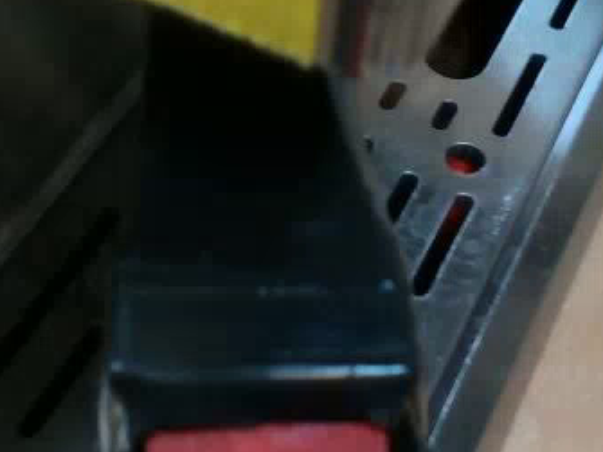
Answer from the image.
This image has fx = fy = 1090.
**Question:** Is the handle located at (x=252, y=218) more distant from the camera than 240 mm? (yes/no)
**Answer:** no

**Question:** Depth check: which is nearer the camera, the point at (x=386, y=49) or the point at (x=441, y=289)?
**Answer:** That would be the point at (x=386, y=49).

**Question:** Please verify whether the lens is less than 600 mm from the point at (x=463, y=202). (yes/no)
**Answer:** yes

